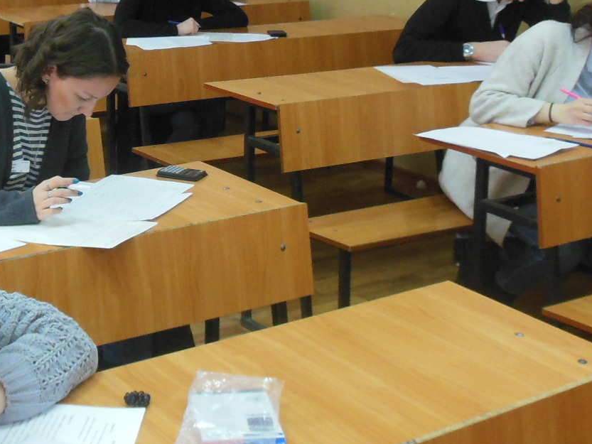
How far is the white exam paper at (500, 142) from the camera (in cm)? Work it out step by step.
Edge pixels: (419, 136), (581, 146)
Actual size ≈ 43.8 cm
Size in the image = √((581 − 419)² + (146 − 136)²) = 162 px
Focal length ≈ 1170 px
Distance = focal length × actual size / size in the image = 1170 × 43.8 / 162 = 316.3 cm
